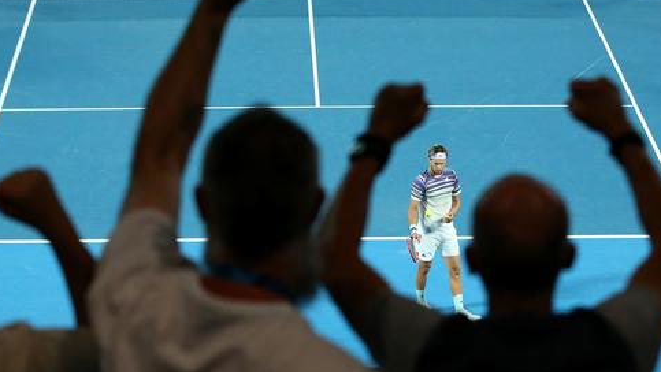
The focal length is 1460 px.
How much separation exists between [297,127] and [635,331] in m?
0.98

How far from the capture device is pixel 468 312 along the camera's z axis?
16778 millimetres

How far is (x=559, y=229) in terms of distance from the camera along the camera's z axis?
356 centimetres

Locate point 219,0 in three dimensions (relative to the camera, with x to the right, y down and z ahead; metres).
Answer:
(-0.28, -0.47, 3.70)

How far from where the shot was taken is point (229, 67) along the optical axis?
23157 mm

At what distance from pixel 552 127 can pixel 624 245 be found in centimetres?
343

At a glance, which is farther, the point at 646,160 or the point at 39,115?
the point at 39,115

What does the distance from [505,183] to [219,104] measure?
18.4 metres

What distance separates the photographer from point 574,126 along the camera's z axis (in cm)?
2126

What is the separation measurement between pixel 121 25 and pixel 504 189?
21.6 meters

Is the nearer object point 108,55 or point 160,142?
point 160,142

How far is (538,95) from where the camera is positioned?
72.8ft

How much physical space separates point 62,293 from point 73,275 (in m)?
13.4

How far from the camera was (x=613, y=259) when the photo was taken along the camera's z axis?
17.8 m

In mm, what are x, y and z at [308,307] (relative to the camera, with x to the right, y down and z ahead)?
(-50, 275, 3323)

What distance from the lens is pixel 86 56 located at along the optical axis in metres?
23.5

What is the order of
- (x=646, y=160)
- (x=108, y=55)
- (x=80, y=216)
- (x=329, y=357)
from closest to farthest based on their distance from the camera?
(x=329, y=357) → (x=646, y=160) → (x=80, y=216) → (x=108, y=55)

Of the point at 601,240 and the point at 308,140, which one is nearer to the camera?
the point at 308,140

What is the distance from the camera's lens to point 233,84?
22.5 metres

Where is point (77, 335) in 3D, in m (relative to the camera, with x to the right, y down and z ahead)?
(-0.64, 0.38, 3.73)

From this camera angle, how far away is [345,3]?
84.2ft

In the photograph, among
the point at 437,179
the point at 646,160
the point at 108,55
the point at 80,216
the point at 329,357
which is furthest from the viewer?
the point at 108,55

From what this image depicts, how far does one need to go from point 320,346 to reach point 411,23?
21.7 meters
